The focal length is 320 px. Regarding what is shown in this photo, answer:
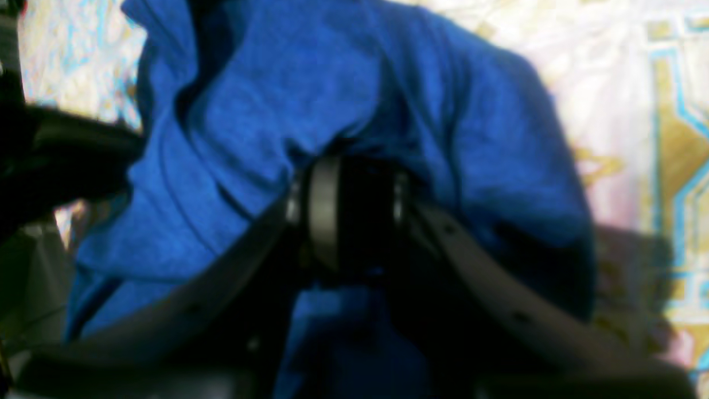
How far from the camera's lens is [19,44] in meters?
0.397

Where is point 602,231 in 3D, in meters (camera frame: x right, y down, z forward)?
(0.073, 0.009, 0.092)

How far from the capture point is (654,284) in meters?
0.087

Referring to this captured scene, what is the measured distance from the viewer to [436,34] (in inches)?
4.01

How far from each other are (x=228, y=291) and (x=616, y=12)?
0.441ft

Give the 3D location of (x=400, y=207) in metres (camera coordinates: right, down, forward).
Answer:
(0.013, 0.002, 0.092)

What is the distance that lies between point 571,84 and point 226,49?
0.143 metres

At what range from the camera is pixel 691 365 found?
0.270ft

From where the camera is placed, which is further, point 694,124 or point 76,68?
point 76,68

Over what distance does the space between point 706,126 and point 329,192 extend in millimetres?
105

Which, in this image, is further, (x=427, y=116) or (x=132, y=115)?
(x=132, y=115)

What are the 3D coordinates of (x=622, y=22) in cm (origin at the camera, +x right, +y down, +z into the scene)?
(8.2, -5.4, 9.5)

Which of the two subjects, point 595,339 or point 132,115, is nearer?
point 595,339

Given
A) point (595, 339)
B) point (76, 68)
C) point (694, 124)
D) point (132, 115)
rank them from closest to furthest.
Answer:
point (595, 339) < point (694, 124) < point (132, 115) < point (76, 68)

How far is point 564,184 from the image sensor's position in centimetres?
8.9

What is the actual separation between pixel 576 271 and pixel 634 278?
17mm

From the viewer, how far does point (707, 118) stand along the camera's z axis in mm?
84

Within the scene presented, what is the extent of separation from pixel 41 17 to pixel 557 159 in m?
0.544

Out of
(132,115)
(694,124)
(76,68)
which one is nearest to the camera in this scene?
(694,124)

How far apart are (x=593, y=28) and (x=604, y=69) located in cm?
1.4

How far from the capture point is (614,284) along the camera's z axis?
9.2cm

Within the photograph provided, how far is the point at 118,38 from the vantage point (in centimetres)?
25.9

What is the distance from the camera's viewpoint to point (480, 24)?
116 mm
